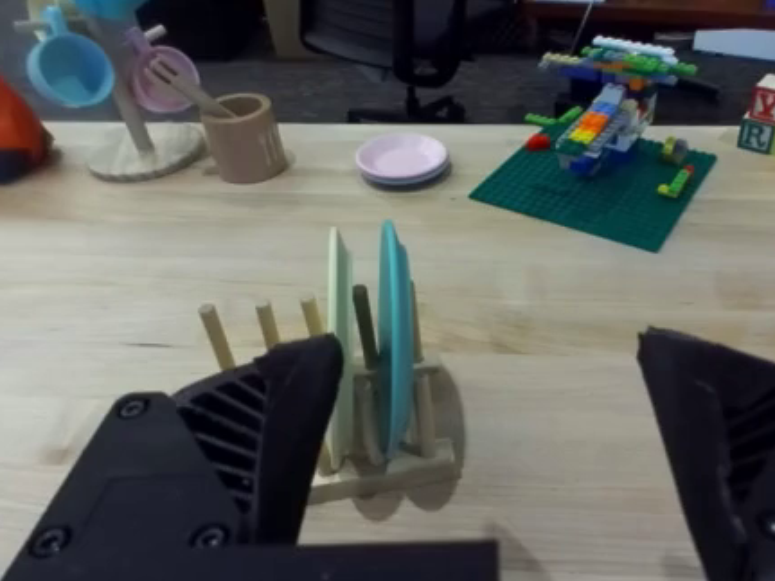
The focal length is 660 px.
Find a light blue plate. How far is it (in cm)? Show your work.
Pixel: (396, 324)
Opposite edges: (395, 232), (395, 450)
Size in pixels = 450 - 232 = 218 px
Real size ~ 9.6 cm
Depth = focal length * real size / size in pixels = 660 * 9.6 / 218 = 29.1 cm
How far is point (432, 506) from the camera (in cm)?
32.3
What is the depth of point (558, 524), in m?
0.31
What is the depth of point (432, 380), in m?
0.39
